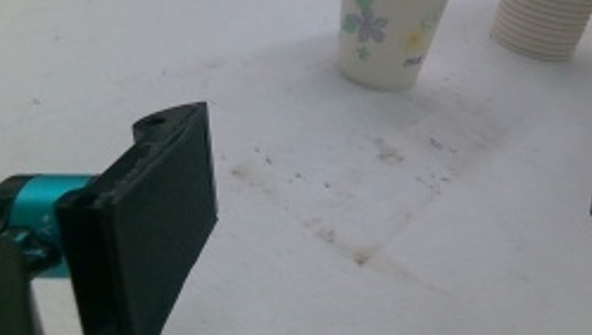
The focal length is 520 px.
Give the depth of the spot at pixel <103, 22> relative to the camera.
I'd say 341 mm.
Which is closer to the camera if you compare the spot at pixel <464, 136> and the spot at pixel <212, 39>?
The spot at pixel <464, 136>, it seems.
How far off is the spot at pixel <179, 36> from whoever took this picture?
The depth is 338 mm.
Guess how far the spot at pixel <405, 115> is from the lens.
Around 294 mm.
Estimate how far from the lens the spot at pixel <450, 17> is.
It's about 434 mm away.
